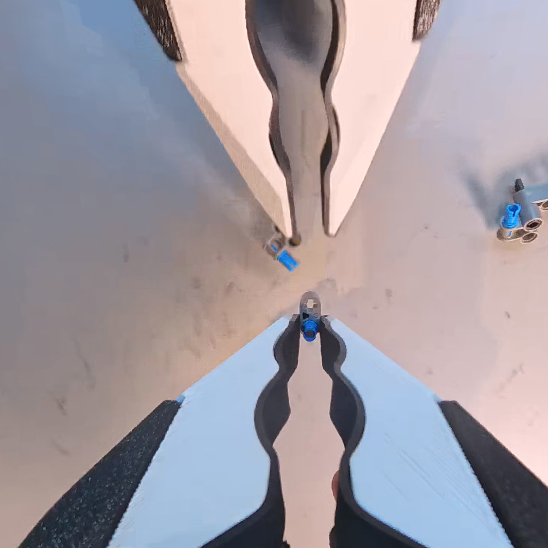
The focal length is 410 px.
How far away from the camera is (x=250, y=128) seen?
0.136 m

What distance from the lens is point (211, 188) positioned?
0.637 ft

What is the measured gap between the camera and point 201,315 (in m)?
0.190

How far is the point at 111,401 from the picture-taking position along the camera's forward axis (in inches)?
7.54

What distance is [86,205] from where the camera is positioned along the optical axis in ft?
0.657

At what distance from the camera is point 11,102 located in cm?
20.8

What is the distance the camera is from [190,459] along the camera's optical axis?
76 mm

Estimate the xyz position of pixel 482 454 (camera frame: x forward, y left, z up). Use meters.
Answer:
(0.072, -0.041, -0.035)

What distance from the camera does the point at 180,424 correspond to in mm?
86

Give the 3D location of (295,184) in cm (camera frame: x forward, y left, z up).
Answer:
(19.0, -1.0, 3.6)

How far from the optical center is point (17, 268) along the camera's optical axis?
20.2 cm
